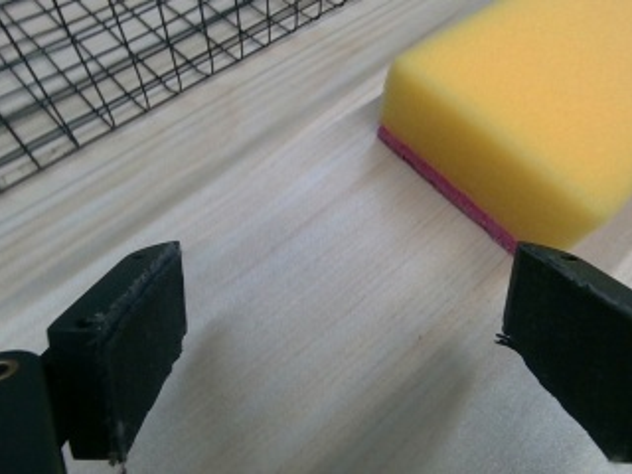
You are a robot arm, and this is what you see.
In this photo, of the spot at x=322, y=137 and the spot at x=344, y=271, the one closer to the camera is the spot at x=344, y=271.
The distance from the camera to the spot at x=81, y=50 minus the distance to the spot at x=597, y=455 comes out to six centimetres.
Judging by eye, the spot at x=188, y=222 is thirteen centimetres from the camera.
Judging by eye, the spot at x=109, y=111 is fifteen centimetres from the camera.
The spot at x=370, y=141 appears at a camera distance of fifteen centimetres.
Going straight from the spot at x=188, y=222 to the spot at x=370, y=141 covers seven centimetres.
